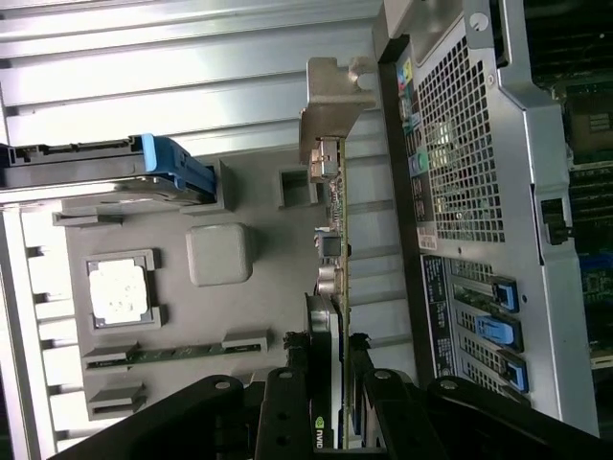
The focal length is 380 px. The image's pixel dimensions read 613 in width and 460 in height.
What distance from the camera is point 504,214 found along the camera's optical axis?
0.18 m

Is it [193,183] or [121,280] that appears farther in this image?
[121,280]

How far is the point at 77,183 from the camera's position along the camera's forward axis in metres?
0.17

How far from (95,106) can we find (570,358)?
372mm

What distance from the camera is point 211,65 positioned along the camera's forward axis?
32.1cm

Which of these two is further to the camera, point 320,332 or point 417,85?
point 417,85

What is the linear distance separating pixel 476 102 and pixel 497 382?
0.18m

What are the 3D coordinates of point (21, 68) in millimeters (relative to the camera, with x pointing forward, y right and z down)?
(317, -242, -141)

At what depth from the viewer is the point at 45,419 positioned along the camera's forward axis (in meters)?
0.32

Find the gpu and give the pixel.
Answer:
[334, 258]

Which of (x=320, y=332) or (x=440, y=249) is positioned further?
(x=440, y=249)

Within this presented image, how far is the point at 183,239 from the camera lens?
0.32 metres

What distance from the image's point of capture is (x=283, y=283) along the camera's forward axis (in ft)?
1.06

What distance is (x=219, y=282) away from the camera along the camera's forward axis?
18.0 cm

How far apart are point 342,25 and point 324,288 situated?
26.0 cm

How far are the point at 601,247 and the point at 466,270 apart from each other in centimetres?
13.8

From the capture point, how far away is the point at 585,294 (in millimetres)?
318

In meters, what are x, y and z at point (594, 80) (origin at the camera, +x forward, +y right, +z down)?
(0.312, 0.242, -0.129)
